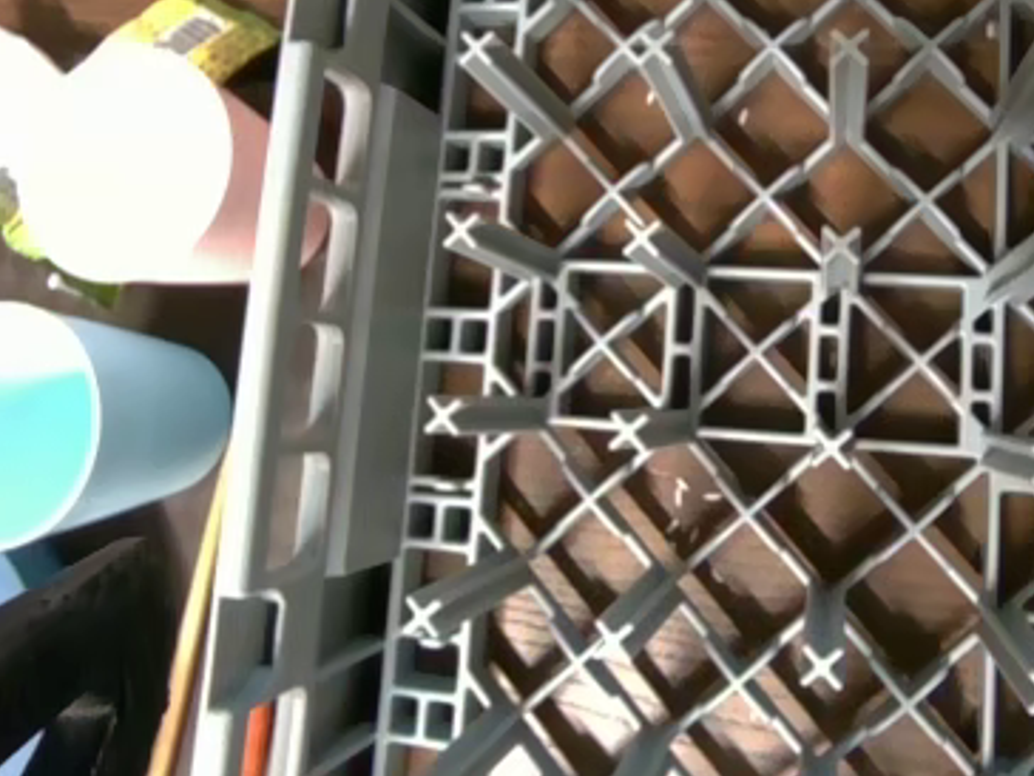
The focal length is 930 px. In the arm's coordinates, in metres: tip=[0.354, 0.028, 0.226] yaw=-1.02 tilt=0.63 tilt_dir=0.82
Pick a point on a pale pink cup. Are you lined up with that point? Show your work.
Pale pink cup: pixel (143, 157)
Going straight down, the gripper lands at: (783, 493)
Offset right in the image ≈ -0.196 m
Offset up in the image ≈ 0.104 m
Image right, in the arm's axes = (cos(yaw), sin(yaw)) = (cos(-1.02), sin(-1.02)) = (0.523, -0.852)
Image up, in the arm's axes = (-sin(yaw), cos(yaw)) = (0.852, 0.523)
Move = offset right × image right + offset up × image up = -0.196 × (0.523, -0.852) + 0.104 × (0.852, 0.523) = (-0.014, 0.221) m
Goal = tip + move = (0.354, 0.028) + (-0.014, 0.221) = (0.340, 0.249) m
Distance to move = √((-0.014)² + 0.221²) = 0.221 m
Lined up (within 0.02 m)? 0.221 ≥ 0.02, so no
